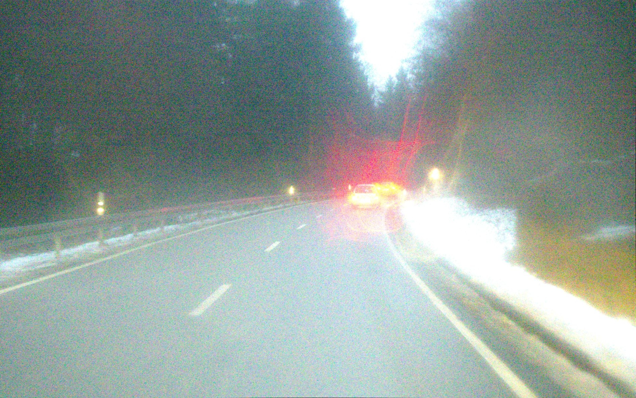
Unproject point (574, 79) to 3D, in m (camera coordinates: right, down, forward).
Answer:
(7.30, -3.24, 31.97)

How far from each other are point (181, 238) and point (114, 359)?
21709 mm

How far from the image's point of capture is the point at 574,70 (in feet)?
104

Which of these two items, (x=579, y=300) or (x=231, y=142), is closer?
(x=579, y=300)

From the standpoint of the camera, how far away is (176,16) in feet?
192

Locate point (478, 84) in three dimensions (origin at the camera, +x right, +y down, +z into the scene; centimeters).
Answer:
(626, -424, 4369)

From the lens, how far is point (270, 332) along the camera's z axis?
11842 millimetres

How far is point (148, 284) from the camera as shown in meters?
17.5

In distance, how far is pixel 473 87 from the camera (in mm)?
43821

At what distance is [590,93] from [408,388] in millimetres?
24718

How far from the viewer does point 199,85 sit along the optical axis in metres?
58.2

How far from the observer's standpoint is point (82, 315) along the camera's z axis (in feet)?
43.7

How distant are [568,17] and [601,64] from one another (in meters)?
2.58

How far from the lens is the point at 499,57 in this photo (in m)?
44.5

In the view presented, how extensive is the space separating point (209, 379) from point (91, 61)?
35394 millimetres

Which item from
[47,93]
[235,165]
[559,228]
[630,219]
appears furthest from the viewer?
[235,165]

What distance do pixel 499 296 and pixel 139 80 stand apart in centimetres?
3323

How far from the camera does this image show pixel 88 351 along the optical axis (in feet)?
35.0

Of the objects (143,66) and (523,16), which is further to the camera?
(143,66)

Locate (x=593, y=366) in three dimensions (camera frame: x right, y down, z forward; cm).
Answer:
(223, 137, 912)

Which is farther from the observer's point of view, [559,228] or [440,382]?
[559,228]

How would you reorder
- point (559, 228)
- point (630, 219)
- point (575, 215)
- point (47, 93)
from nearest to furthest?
1. point (630, 219)
2. point (575, 215)
3. point (559, 228)
4. point (47, 93)

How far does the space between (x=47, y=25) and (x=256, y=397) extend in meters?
31.3
